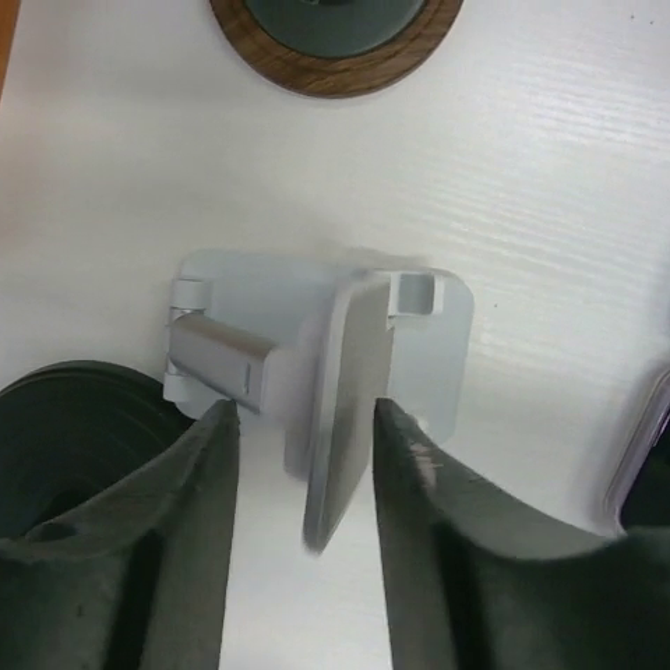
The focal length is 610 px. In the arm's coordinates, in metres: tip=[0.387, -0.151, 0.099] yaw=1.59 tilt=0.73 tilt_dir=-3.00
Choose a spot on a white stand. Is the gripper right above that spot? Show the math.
White stand: at (265, 341)
Going straight down, the gripper lands at: (305, 412)
Error right in the picture ≈ -0.016 m
Error up in the picture ≈ 0.013 m
Picture right, in the arm's axes = (cos(yaw), sin(yaw)) = (cos(1.59), sin(1.59)) = (-0.019, 1.000)
Picture up, in the arm's axes = (-sin(yaw), cos(yaw)) = (-1.000, -0.019)
Move = error right × picture right + error up × picture up = -0.016 × (-0.019, 1.000) + 0.013 × (-1.000, -0.019) = (-0.013, -0.016) m
Target = tip + move = (0.387, -0.151) + (-0.013, -0.016) = (0.374, -0.167) m
Distance to move = √((-0.013)² + (-0.016)²) = 0.021 m
Lined up (within 0.02 m)? 0.021 ≥ 0.02, so no
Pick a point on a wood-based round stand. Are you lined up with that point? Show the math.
Wood-based round stand: at (327, 77)
Going straight down, the gripper lands at: (305, 412)
Error right in the picture ≈ -0.002 m
Error up in the picture ≈ 0.099 m
Picture right, in the arm's axes = (cos(yaw), sin(yaw)) = (cos(1.59), sin(1.59)) = (-0.019, 1.000)
Picture up, in the arm's axes = (-sin(yaw), cos(yaw)) = (-1.000, -0.019)
Move = error right × picture right + error up × picture up = -0.002 × (-0.019, 1.000) + 0.099 × (-1.000, -0.019) = (-0.099, -0.004) m
Target = tip + move = (0.387, -0.151) + (-0.099, -0.004) = (0.288, -0.155) m
Distance to move = √((-0.099)² + (-0.004)²) = 0.099 m
Lined up (within 0.02 m)? 0.099 ≥ 0.02, so no
